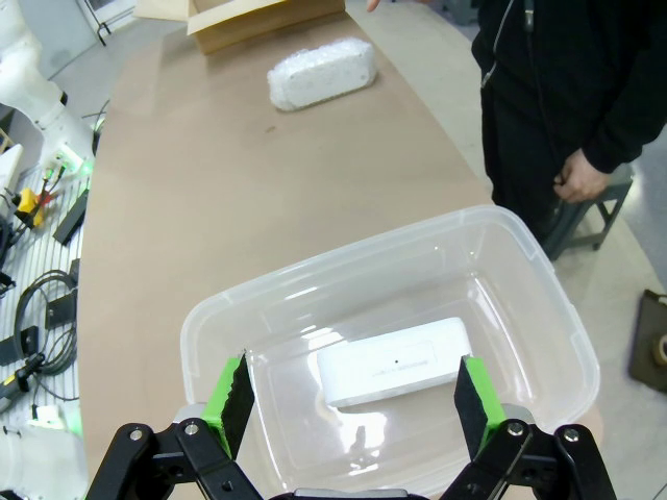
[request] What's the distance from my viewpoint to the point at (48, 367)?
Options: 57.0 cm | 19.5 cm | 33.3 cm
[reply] 57.0 cm
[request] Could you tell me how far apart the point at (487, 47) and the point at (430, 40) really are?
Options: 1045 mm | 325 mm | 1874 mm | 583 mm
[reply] 1874 mm
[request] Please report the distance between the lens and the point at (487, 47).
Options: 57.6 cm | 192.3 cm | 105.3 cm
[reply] 57.6 cm
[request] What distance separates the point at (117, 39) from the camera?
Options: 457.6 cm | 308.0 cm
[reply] 308.0 cm
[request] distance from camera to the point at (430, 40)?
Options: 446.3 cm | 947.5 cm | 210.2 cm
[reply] 210.2 cm
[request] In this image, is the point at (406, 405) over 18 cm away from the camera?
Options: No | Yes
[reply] Yes
